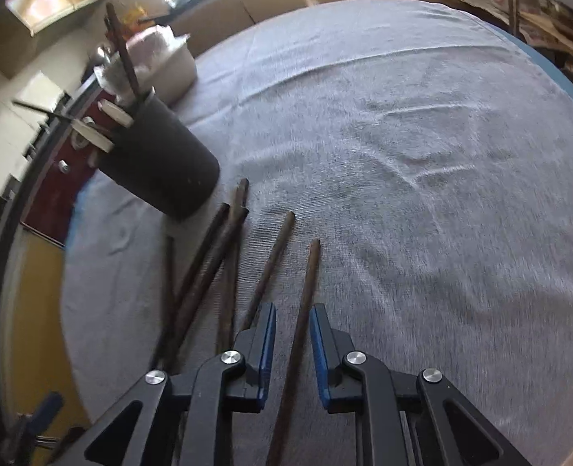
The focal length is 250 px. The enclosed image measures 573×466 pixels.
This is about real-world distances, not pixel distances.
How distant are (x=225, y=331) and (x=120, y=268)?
7.11 inches

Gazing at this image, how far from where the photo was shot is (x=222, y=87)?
325mm

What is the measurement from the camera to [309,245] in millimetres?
161

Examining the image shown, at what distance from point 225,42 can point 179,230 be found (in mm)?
546

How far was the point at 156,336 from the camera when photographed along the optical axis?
7.21 inches

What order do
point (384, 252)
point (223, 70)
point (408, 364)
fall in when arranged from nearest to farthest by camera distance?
point (408, 364) → point (384, 252) → point (223, 70)

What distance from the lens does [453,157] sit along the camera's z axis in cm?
14.2

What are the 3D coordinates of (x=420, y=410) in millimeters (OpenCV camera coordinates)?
(43, 56, 56)

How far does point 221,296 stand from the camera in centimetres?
17.1

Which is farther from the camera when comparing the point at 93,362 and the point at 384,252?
the point at 93,362

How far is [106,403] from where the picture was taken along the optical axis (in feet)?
0.586

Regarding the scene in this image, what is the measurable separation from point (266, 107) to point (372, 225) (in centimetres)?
18.1

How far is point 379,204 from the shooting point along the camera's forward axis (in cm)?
15.2

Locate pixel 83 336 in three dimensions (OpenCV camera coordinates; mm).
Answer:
(-283, 139, 239)

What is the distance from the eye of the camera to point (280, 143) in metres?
0.213

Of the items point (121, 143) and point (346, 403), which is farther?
point (121, 143)

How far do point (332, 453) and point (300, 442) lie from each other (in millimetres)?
20

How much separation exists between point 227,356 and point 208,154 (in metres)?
0.193

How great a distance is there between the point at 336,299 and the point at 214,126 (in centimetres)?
24.5

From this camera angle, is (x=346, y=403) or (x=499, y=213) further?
(x=499, y=213)

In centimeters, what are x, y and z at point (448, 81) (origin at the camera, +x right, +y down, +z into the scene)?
(15.4, -14.8, 17.0)

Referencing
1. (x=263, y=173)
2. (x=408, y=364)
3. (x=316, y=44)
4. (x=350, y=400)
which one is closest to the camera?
(x=350, y=400)

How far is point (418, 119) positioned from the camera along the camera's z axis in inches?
6.55
